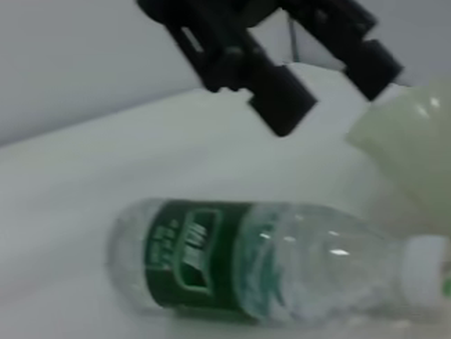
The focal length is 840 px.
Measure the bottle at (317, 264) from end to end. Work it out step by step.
True size ≈ 17.9 cm
Opposite edges: (107, 259), (447, 268)
Size in pixels = √((447 - 107)² + (268 - 259)²) = 340 px
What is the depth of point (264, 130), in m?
0.746
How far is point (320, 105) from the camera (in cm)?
79.2
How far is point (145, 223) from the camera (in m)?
0.444
